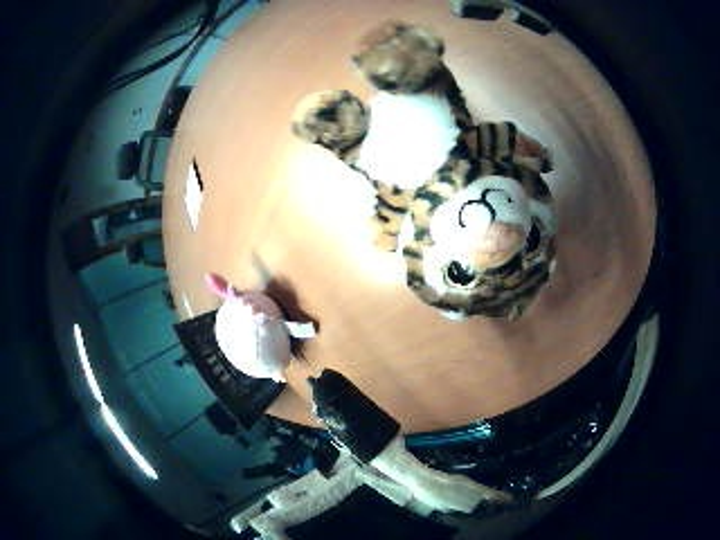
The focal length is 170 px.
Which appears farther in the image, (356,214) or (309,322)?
(309,322)

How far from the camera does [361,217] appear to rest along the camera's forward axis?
0.14 m

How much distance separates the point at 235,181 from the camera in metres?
0.21

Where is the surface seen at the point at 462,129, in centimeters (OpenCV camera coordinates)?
(4.8, -6.2, 5.6)

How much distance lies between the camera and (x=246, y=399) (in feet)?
0.77

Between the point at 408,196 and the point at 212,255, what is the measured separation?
0.41m

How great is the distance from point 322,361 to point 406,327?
5.69 inches

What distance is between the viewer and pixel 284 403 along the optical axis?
384mm

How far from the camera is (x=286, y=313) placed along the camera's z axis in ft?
0.74

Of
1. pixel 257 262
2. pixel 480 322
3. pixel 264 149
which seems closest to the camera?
pixel 480 322

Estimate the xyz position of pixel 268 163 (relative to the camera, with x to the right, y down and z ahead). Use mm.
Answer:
(-107, -124, 171)

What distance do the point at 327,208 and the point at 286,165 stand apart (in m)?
0.07

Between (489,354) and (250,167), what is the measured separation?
35.6 cm

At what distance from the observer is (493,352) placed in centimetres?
12.2

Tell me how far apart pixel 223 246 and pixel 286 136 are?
23.3 cm

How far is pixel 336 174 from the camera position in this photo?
142 millimetres

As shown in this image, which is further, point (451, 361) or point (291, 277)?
point (291, 277)

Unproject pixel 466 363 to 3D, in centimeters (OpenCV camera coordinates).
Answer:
(11.1, 10.0, 13.7)

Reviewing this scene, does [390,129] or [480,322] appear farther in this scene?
[480,322]

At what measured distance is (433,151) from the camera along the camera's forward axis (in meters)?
0.07

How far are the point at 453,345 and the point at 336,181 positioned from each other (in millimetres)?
190

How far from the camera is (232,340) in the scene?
0.16 m

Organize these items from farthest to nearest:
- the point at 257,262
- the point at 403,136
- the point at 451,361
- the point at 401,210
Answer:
the point at 257,262, the point at 451,361, the point at 401,210, the point at 403,136
